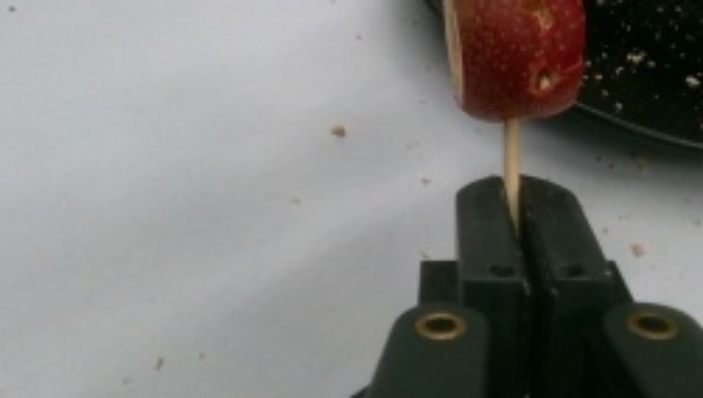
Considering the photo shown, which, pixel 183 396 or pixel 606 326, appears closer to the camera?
pixel 606 326

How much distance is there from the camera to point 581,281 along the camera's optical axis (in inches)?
2.85

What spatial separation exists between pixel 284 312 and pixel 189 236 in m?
0.034

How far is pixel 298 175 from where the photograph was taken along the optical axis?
18.0 cm

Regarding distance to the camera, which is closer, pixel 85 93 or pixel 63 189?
pixel 63 189

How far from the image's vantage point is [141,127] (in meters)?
0.190

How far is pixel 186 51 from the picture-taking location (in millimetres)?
211

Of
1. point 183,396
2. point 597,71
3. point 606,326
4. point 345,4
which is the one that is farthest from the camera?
point 345,4

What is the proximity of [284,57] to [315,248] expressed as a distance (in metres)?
0.079

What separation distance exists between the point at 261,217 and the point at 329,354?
0.145 feet

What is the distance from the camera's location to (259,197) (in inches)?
6.86

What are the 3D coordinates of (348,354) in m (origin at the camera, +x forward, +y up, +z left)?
(0.146, -0.037, 0.000)

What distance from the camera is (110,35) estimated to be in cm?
21.6

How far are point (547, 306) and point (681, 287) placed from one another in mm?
107

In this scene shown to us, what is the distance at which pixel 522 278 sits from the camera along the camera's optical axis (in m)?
0.076

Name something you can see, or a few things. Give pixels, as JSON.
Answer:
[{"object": "thin wooden skewer", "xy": [513, 169]}]

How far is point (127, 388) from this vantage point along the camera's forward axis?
0.141m

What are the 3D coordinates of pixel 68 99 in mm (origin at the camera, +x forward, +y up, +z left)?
(196, 30, 83)
